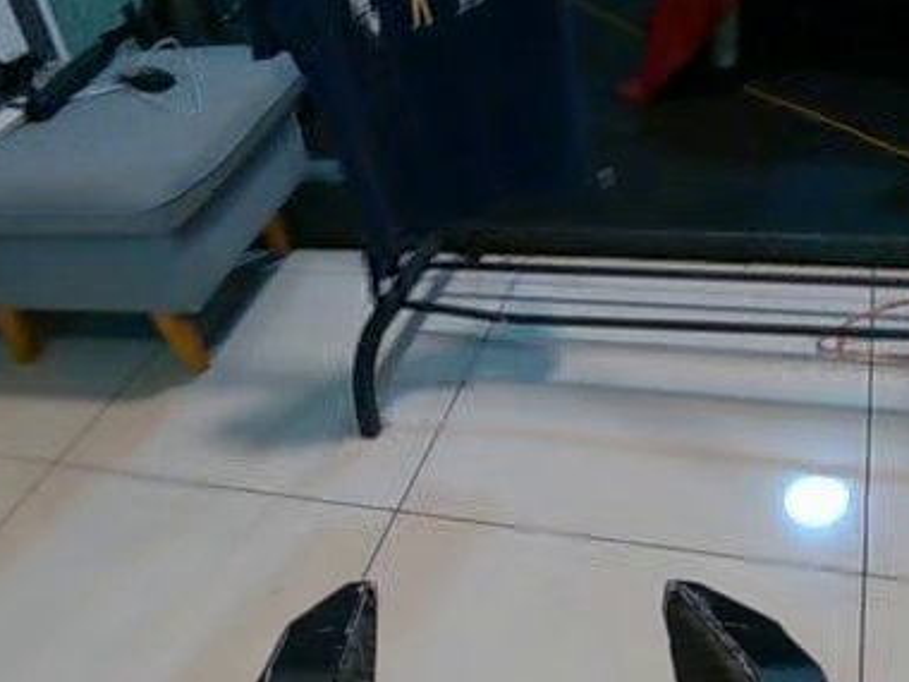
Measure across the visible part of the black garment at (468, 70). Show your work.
Physical span ≈ 28.9 cm
Endpoints: (314, 95), (571, 54)
Span in pixels = √((571 - 314)² + (95 - 54)²) = 260 px
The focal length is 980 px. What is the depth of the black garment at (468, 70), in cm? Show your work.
Distance = focal length · physical span / span in pixels = 980 · 28.9 / 260 = 108.9 cm
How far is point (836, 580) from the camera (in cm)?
101.5
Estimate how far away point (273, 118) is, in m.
1.43
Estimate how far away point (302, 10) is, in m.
0.94
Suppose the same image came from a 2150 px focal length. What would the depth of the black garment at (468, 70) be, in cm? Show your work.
Distance = focal length · physical span / span in pixels = 2150 · 28.9 / 260 = 239.0 cm
